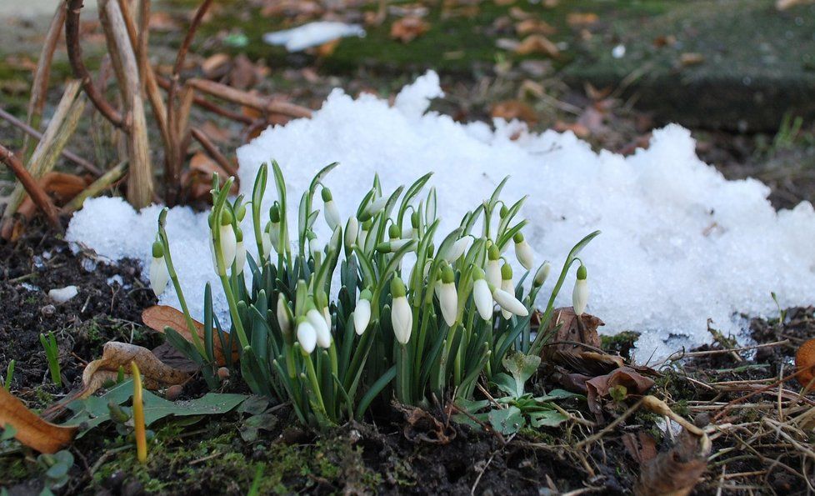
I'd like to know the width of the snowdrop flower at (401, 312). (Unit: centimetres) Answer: ~0.8 centimeters.
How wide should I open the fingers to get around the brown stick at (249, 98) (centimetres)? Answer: ~0.8 centimeters.
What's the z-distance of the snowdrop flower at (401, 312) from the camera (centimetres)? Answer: ~41.2 centimeters.
